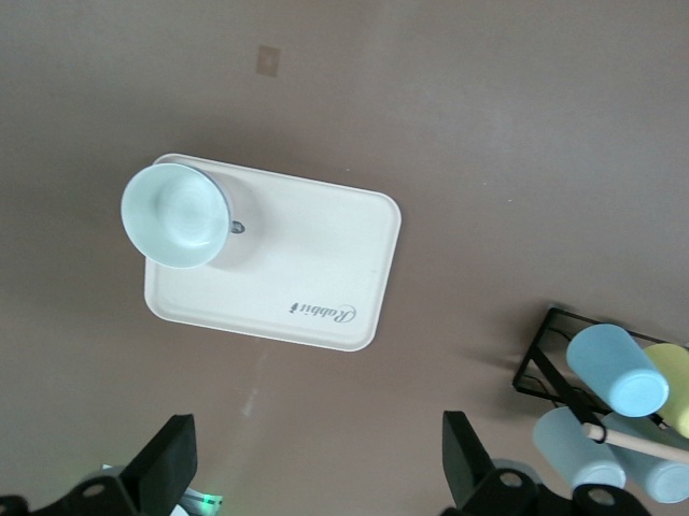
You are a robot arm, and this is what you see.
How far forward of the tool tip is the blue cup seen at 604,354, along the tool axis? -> 27.9 cm
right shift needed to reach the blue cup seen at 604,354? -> yes
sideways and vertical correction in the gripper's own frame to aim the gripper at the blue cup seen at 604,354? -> 28.7 cm to the right, then 6.1 cm down
